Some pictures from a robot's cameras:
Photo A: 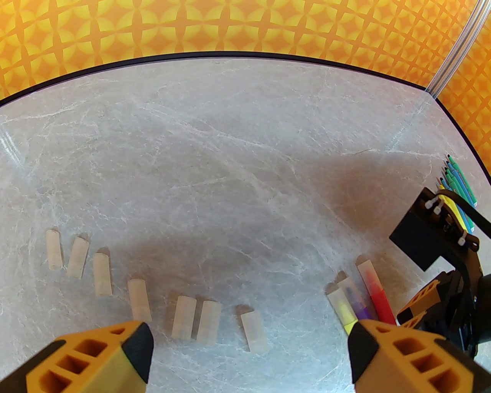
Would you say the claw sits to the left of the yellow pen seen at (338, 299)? yep
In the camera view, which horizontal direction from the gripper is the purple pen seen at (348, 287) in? right
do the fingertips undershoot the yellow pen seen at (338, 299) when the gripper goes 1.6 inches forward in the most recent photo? yep
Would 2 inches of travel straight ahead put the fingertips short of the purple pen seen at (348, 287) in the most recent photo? yep
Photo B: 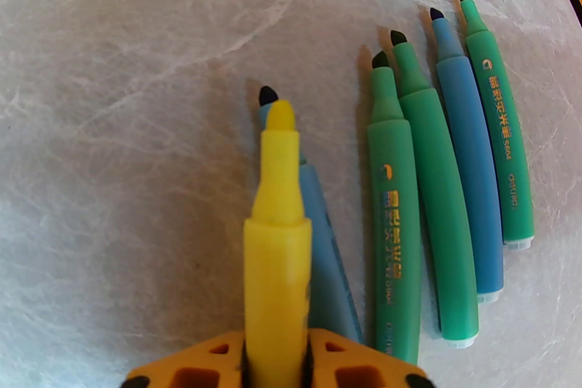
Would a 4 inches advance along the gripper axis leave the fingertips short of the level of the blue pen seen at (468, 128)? nope
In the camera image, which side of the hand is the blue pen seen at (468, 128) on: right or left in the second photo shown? right
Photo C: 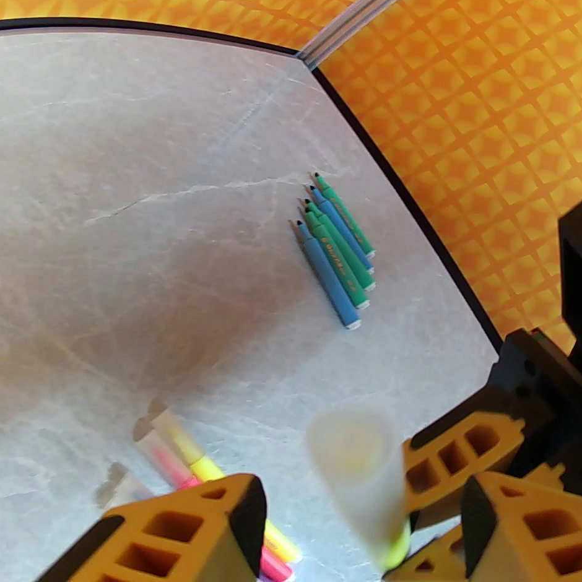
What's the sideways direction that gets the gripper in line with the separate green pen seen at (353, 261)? right
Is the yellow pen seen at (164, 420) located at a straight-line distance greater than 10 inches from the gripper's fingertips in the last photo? nope
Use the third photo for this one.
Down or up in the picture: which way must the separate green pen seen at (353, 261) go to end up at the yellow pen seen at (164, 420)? down
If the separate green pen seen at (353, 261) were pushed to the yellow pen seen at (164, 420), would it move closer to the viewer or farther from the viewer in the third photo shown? closer
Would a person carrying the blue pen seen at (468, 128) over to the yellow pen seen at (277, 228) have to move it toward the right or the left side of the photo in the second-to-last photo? left
